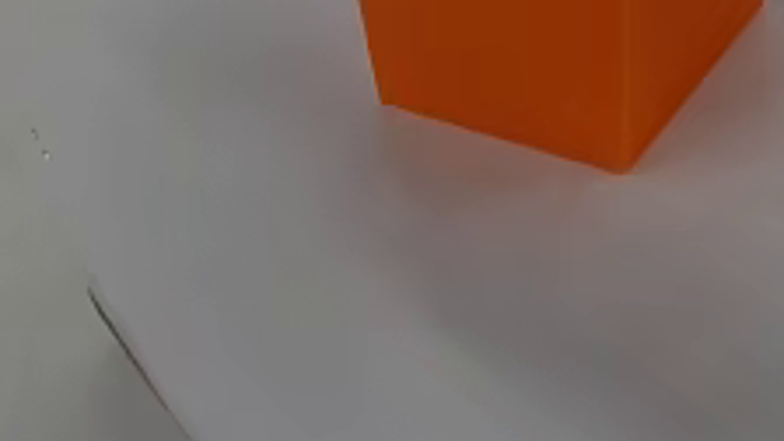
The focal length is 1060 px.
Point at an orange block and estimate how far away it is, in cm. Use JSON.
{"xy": [568, 1], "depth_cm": 29.2}
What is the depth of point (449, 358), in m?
0.292
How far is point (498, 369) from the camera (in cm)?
28.5
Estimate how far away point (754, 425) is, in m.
0.257
